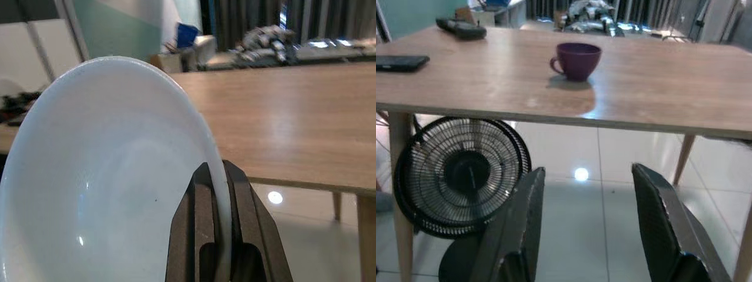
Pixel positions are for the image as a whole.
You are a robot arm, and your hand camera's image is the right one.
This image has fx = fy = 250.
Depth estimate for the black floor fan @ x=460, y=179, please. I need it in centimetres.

Approximately 64.7 cm.

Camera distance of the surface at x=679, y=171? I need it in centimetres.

It's 123.9 cm away.

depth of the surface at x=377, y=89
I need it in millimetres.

The camera is 490 mm from the surface at x=377, y=89.

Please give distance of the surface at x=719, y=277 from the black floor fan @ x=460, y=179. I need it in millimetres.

Best guess: 662 mm.

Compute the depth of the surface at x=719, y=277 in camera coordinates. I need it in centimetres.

I'd say 6.0 cm.

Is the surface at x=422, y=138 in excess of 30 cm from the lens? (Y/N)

Y

